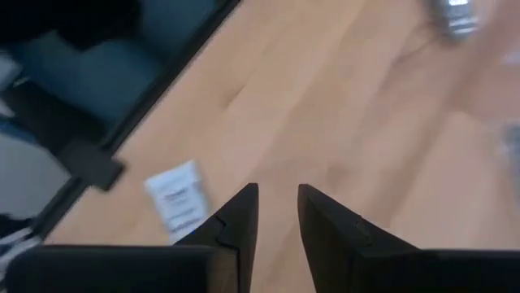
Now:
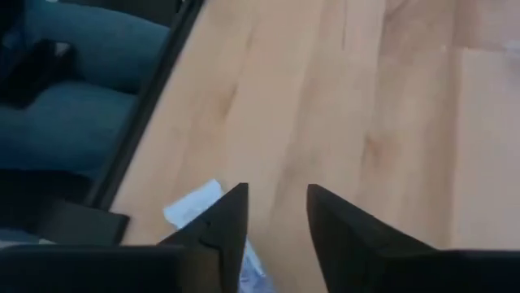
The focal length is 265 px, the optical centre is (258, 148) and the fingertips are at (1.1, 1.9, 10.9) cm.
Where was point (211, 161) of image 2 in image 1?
[199, 146]
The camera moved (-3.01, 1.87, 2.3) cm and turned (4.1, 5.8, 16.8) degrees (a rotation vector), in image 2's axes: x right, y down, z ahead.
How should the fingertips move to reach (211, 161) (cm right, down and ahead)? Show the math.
In image 1: (199, 146)
Lens distortion: small
Corrected for the turn = (199, 146) rotated by (-4.1, -5.8, -16.8) degrees = (175, 187)
Parallax in x = 175 - 211 = -36 px
Pixels from centre = 175 - 258 = -83 px
Depth = (focal length * move right - pixels from centre * move ahead) / parallax = (265 * (-3.01) - (-83) * 2.3) / (-36) = (-797.65 - (-190.9)) / (-36) = -606.75 / (-36) = 16.9 cm
Right of the camera = (x - centre x) * depth / focal length = (211 - 258) * 16.9 / 265 = -3.0 cm
Down from the camera = (y - centre y) * depth / focal length = (161 - 148) * 16.9 / 265 = 0.8 cm
From the fingertips = (right, down, depth) - fingertips = (-3.0, 0.8, 16.9) - (1.1, 1.9, 10.9) = (-4.1, -1.1, 6.0) cm
If I closed now, would that point be between the fingertips? no
